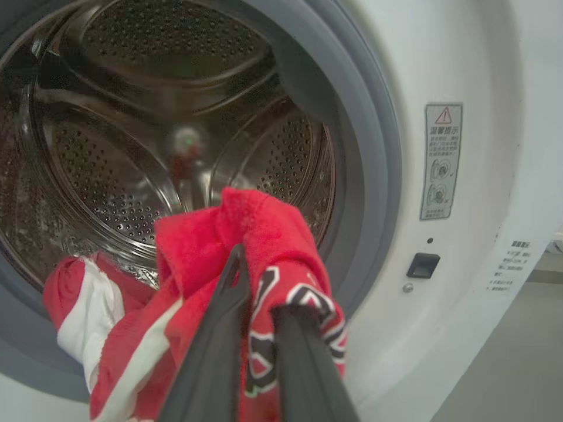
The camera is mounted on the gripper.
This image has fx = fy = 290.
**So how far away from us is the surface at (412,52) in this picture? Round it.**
around 17 centimetres

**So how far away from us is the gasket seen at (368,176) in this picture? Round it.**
around 19 centimetres

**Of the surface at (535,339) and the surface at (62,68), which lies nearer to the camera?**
the surface at (62,68)

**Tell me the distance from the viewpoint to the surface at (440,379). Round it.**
around 28 centimetres

